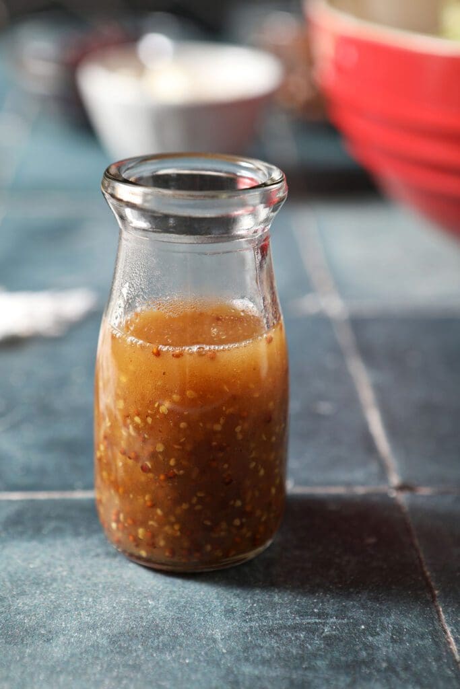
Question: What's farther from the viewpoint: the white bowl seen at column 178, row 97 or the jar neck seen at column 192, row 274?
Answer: white bowl

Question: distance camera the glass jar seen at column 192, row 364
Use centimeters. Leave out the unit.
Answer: 36.7

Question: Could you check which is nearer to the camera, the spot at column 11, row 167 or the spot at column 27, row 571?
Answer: spot at column 27, row 571

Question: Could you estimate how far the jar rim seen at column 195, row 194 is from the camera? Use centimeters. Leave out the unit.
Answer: 35.1

